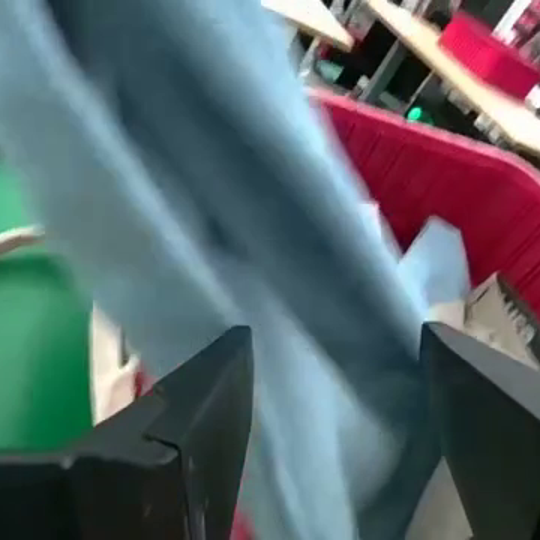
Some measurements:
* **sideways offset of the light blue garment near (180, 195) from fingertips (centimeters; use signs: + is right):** -3.7
